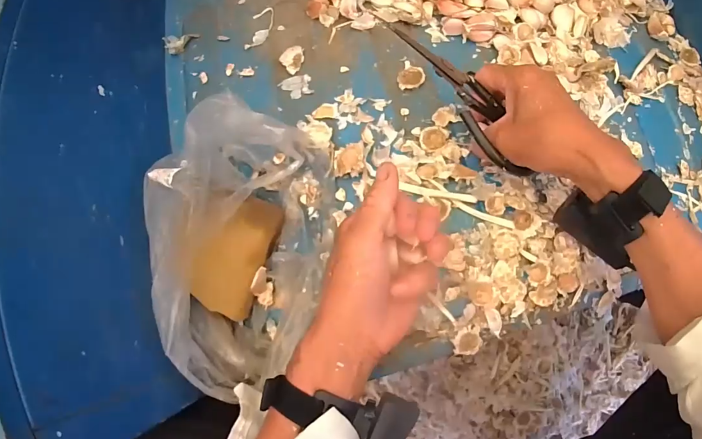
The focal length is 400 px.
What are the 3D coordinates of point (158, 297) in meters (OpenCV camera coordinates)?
(-0.134, 0.048, 0.244)

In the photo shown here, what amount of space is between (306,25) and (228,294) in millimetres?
279

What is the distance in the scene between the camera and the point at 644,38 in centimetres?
32.5

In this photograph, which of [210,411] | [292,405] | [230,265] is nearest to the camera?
[292,405]

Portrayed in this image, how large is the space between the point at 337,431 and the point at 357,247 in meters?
0.12

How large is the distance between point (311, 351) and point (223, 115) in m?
0.17

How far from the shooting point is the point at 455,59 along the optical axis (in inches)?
13.98

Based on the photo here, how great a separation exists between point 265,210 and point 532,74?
0.24m

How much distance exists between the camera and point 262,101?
0.38 m

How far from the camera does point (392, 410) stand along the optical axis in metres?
0.25

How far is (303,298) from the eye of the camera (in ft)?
1.00

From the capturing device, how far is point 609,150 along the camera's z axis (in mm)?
211

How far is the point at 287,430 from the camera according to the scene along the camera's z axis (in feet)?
0.73

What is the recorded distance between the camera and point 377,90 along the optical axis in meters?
0.36

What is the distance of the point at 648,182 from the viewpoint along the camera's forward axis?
0.19 metres

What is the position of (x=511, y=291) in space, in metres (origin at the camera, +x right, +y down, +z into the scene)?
(0.131, 0.058, 0.302)

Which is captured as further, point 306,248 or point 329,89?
point 329,89

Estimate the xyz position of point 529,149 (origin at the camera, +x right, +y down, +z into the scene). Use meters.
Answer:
(0.118, -0.050, 0.246)

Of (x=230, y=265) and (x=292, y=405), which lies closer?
(x=292, y=405)

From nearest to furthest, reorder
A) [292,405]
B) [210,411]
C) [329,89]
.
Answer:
[292,405]
[210,411]
[329,89]

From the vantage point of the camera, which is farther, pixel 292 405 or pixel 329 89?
pixel 329 89

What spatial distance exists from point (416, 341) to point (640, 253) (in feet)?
0.62

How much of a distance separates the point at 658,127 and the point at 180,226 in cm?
45.4
